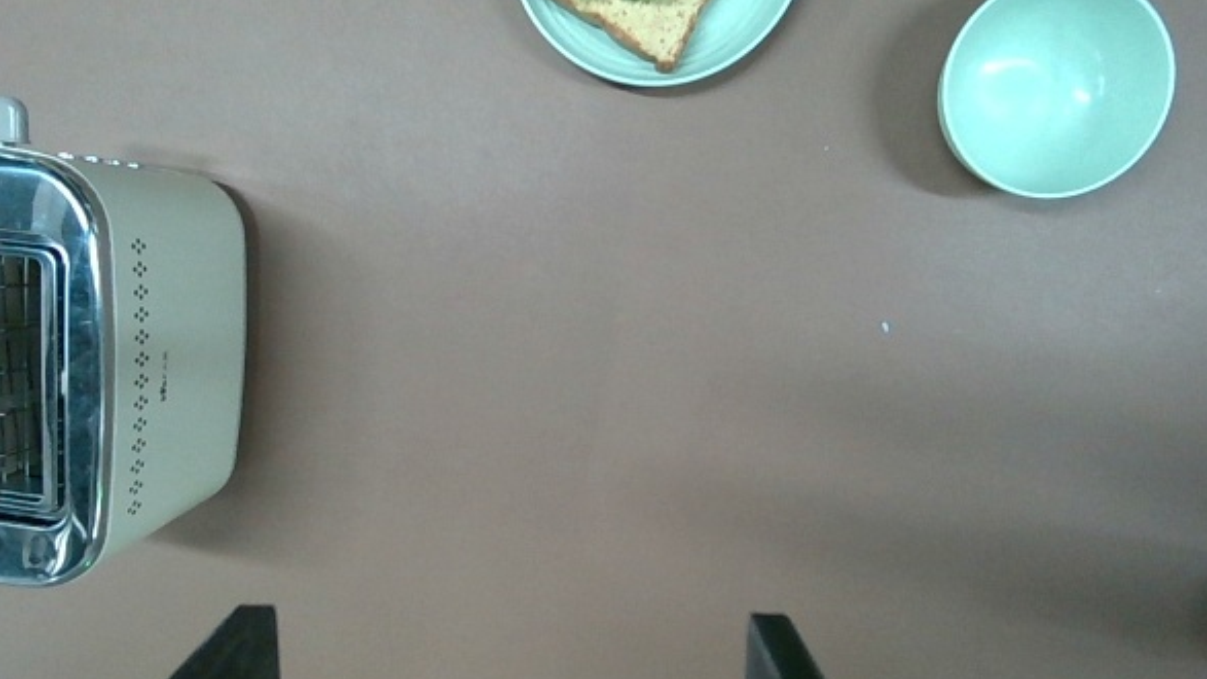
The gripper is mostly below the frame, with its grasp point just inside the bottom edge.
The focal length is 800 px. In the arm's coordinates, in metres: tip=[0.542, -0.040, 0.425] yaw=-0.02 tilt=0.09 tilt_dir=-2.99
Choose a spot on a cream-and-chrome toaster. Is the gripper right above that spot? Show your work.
Cream-and-chrome toaster: pixel (93, 272)
Spot straight below the gripper: (604, 378)
Offset right in the image ≈ -0.271 m
Offset up in the image ≈ 0.083 m
Image right, in the arm's axes = (cos(yaw), sin(yaw)) = (cos(-0.02), sin(-0.02)) = (1.000, -0.020)
Image up, in the arm's axes = (-sin(yaw), cos(yaw)) = (0.020, 1.000)
Move = offset right × image right + offset up × image up = -0.271 × (1.000, -0.020) + 0.083 × (0.020, 1.000) = (-0.269, 0.088) m
Goal = tip + move = (0.542, -0.040) + (-0.269, 0.088) = (0.273, 0.048) m
Distance to move = √((-0.269)² + 0.088²) = 0.283 m
Lined up (within 0.02 m)? 0.283 ≥ 0.02, so no
